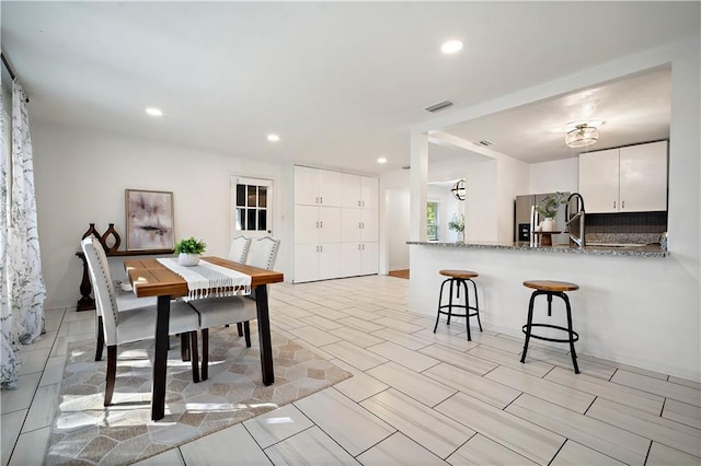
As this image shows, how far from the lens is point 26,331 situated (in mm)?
2910

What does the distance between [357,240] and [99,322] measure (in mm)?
5135

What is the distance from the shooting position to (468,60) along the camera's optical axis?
2.47 metres

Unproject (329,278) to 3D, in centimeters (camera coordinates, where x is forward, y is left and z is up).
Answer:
(659, 45, -95)

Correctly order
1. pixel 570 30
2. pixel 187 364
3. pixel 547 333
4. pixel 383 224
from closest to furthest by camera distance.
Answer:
1. pixel 570 30
2. pixel 187 364
3. pixel 547 333
4. pixel 383 224

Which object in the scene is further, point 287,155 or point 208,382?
point 287,155

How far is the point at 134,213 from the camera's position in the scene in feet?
15.1

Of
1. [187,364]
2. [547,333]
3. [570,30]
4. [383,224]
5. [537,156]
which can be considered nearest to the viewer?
[570,30]

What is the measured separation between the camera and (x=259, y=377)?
225 centimetres

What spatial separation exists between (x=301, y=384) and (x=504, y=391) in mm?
1340

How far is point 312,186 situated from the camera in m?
6.30

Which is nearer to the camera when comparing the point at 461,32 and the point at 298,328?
the point at 461,32

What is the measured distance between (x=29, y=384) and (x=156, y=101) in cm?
265

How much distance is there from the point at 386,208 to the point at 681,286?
5543 mm

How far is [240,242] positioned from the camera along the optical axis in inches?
136

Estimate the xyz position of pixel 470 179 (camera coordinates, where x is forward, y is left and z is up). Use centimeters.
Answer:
(568, -216, 96)

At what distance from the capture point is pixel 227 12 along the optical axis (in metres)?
1.91

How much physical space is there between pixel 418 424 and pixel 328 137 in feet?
12.4

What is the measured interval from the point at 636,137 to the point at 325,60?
459 centimetres

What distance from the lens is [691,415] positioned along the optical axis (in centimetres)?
179

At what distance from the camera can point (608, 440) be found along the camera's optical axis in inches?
62.2

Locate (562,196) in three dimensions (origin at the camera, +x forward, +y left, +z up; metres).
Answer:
(5.29, -3.55, 0.61)

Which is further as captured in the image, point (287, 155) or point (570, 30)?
point (287, 155)
